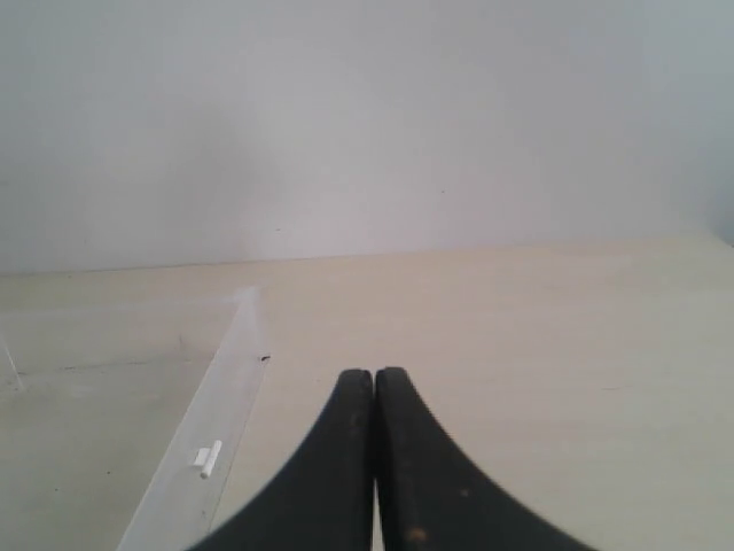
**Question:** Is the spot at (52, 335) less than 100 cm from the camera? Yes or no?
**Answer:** yes

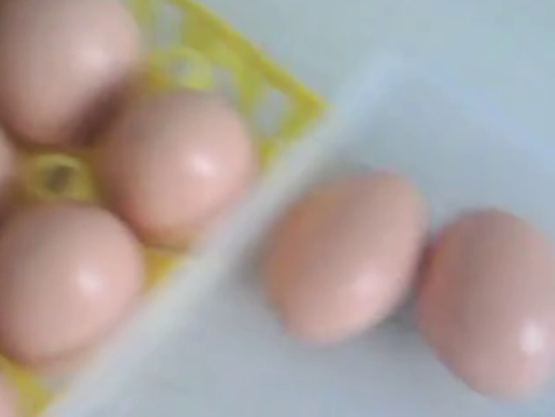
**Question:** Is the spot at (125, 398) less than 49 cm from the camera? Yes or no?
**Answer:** yes

